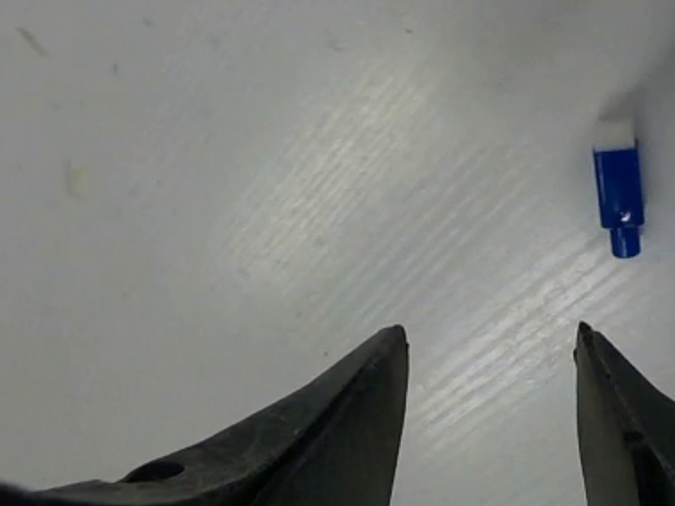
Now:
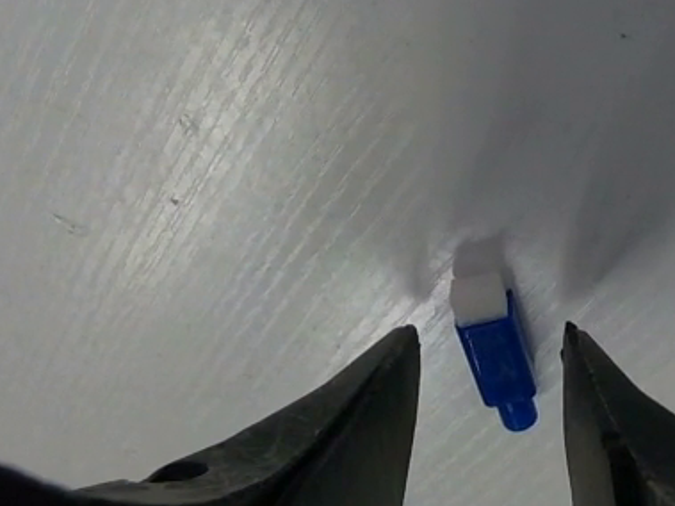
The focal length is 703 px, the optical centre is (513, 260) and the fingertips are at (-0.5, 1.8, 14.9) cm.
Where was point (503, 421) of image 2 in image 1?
[612, 247]
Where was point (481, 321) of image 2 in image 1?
[612, 149]
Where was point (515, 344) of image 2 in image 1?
[636, 177]
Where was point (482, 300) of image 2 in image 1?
[613, 134]
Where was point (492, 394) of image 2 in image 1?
[609, 217]
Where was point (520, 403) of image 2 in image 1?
[629, 229]
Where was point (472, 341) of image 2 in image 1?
[602, 164]
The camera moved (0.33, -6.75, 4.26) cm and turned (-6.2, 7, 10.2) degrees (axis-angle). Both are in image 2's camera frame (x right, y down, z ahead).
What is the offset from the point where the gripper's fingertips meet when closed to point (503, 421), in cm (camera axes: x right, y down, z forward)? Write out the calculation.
Match in image 1: (612, 247)
Lens distortion: small
Corrected for the turn = (612, 247) rotated by (6.2, -7, -10.2) degrees = (516, 161)
Parallax in y = 161 - 421 = -260 px
Pixels from centre = 161 - 260 = -99 px
Depth = (focal length × move down - pixels from centre × move ahead) / parallax = (703 × (-6.75) - (-99) × 4.26) / (-260) = (-4745.25 - (-421.74)) / (-260) = -4323.51 / (-260) = 16.6 cm
Right of the camera = (x - centre x) × depth / focal length = (503 - 513) × 16.6 / 703 = -0.2 cm
Down from the camera = (y - centre y) × depth / focal length = (421 - 260) × 16.6 / 703 = 3.8 cm
From the fingertips = (right, down, depth) - fingertips = (-0.2, 3.8, 16.6) - (-0.5, 1.8, 14.9) = (0.3, 2.0, 1.7) cm
Would the fingertips close on that exact spot? no
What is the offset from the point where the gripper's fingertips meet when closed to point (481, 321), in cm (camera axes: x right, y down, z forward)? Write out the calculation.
Match in image 1: (612, 149)
Lens distortion: small
Corrected for the turn = (612, 149) rotated by (6.2, -7, -10.2) degrees = (499, 62)
Parallax in y = 62 - 321 = -259 px
Pixels from centre = 62 - 260 = -198 px
Depth = (focal length × move down - pixels from centre × move ahead) / parallax = (703 × (-6.75) - (-198) × 4.26) / (-259) = (-4745.25 - (-843.48)) / (-259) = -3901.77 / (-259) = 15.1 cm
Right of the camera = (x - centre x) × depth / focal length = (481 - 513) × 15.1 / 703 = -0.7 cm
Down from the camera = (y - centre y) × depth / focal length = (321 - 260) × 15.1 / 703 = 1.3 cm
From the fingertips = (right, down, depth) - fingertips = (-0.7, 1.3, 15.1) - (-0.5, 1.8, 14.9) = (-0.2, -0.5, 0.2) cm
Would the fingertips close on that exact spot? maybe
